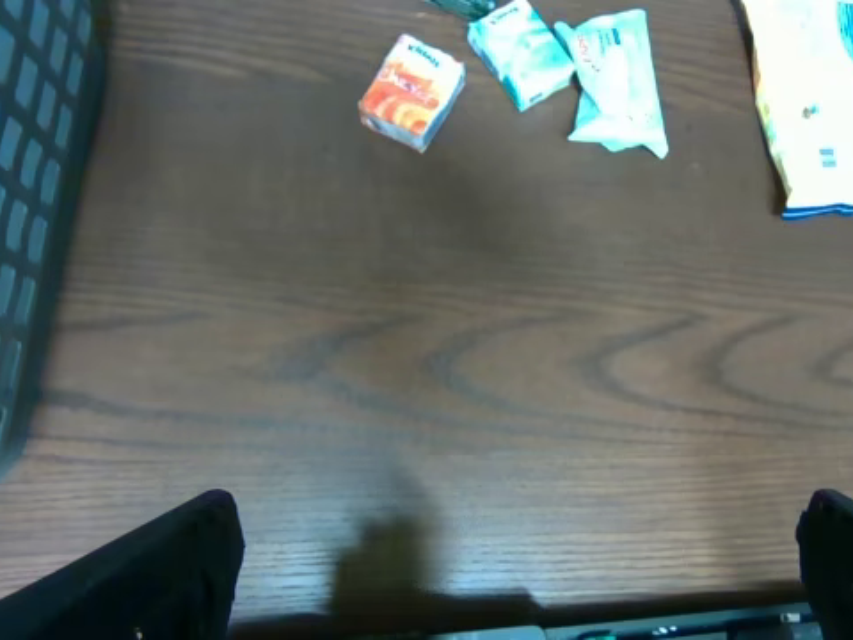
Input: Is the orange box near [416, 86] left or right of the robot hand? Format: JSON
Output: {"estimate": "left"}
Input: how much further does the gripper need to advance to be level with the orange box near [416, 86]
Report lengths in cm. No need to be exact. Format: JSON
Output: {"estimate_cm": 38}
